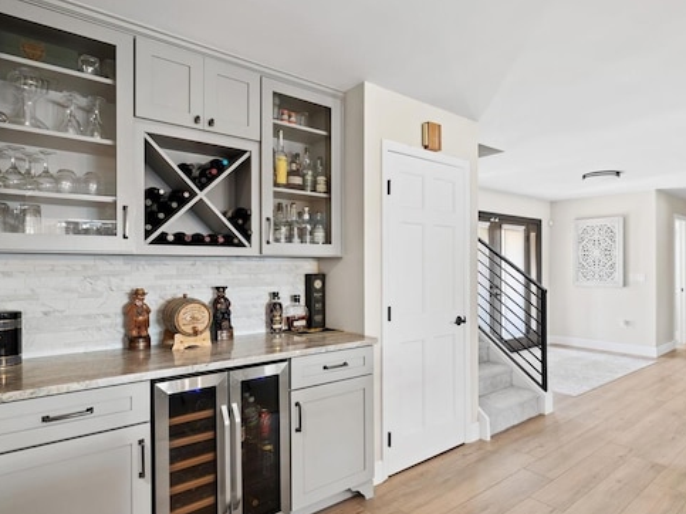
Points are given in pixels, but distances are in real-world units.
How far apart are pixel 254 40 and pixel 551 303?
6.77 meters

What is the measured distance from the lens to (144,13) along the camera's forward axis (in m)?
2.09

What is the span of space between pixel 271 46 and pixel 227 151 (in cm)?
61

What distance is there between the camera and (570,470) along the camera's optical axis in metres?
2.78

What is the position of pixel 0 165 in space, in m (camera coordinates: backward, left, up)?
(-1.97, 1.43, 0.38)

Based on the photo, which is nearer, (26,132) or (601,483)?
(26,132)

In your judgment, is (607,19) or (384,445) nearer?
(607,19)

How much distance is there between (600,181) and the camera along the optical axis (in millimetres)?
5662

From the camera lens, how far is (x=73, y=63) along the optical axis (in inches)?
86.9

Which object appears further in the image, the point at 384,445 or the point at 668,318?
the point at 668,318

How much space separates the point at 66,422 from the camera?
66.0 inches

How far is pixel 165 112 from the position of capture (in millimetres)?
2245

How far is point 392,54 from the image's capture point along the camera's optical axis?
247 centimetres

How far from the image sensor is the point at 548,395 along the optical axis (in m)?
3.93

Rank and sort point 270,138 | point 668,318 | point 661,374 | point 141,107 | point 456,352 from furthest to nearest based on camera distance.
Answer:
point 668,318 > point 661,374 > point 456,352 > point 270,138 > point 141,107

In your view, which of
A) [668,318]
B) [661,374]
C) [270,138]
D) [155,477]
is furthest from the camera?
[668,318]

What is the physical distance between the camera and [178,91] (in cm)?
229

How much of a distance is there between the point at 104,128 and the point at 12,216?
1.82ft

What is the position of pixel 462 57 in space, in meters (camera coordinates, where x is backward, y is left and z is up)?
(-2.53, -0.70, 1.15)

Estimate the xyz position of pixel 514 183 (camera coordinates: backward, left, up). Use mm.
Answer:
(-5961, -2397, 1014)

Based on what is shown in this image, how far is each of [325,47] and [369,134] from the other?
22.6 inches

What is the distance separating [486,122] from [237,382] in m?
2.78

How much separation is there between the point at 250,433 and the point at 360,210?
1.41 meters
